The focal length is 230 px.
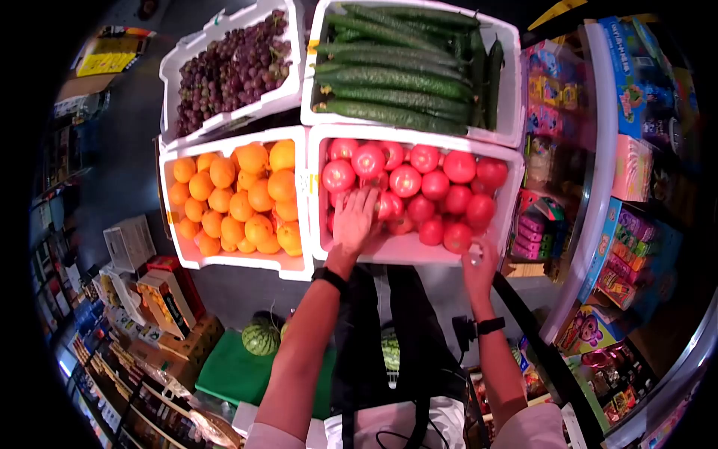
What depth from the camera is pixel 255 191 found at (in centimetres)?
48.3

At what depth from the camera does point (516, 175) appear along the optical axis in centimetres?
44.1

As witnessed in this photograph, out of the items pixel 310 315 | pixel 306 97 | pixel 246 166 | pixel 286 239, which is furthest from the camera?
pixel 286 239

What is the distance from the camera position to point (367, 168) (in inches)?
17.58

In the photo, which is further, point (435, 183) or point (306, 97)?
point (435, 183)

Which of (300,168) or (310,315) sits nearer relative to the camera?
(310,315)

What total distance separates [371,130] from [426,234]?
11.26 inches

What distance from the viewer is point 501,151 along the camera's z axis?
42.3cm

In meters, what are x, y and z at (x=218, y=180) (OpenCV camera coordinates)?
(-0.409, -0.134, 0.456)

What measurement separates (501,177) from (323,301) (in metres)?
0.448

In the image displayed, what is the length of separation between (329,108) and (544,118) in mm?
476

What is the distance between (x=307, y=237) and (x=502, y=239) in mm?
460

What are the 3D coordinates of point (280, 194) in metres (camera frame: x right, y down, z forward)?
(-0.223, -0.088, 0.463)

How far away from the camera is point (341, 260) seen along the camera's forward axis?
1.317 ft

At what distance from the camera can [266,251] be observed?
60.9 centimetres

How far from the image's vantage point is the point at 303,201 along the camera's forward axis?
1.552ft

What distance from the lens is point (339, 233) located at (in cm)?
43.2

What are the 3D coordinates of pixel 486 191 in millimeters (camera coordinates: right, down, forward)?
(250, -104, 510)

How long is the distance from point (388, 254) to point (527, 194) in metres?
0.364

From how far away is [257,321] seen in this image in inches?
44.88

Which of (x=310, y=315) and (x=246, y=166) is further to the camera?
(x=246, y=166)

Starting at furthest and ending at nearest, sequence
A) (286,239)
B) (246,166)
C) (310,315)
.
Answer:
(286,239) > (246,166) > (310,315)

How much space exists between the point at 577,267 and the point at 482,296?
193mm
